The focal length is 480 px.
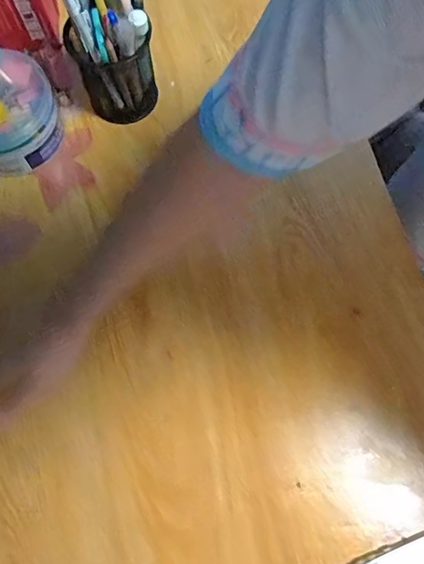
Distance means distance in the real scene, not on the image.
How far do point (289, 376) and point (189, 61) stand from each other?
409 mm

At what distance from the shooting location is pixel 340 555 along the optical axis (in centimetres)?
43.6

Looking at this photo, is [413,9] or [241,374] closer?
[413,9]

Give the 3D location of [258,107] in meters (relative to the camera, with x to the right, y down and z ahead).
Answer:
(0.029, -0.108, 0.294)

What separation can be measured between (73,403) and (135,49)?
356 mm

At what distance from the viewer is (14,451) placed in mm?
458

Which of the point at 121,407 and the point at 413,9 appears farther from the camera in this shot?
the point at 121,407

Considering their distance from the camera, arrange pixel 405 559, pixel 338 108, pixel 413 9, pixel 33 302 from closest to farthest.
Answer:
pixel 413 9, pixel 338 108, pixel 405 559, pixel 33 302

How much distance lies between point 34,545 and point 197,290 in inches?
11.02

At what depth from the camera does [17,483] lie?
1.494 feet

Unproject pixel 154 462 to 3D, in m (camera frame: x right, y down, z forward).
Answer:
(-0.054, 0.169, 0.460)

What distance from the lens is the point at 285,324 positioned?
509 millimetres

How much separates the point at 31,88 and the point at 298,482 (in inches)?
19.59

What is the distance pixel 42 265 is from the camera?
0.521 metres

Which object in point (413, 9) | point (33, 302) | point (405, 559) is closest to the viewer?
point (413, 9)

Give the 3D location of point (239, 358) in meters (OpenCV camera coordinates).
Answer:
(0.028, 0.078, 0.497)

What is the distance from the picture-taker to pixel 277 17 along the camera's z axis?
262 mm

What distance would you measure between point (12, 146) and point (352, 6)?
407 mm

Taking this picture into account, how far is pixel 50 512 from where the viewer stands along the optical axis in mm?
450

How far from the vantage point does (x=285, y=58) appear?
26.4cm

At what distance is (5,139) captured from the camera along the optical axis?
506mm

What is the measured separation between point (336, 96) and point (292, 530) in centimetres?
37.2

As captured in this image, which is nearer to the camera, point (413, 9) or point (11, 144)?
point (413, 9)
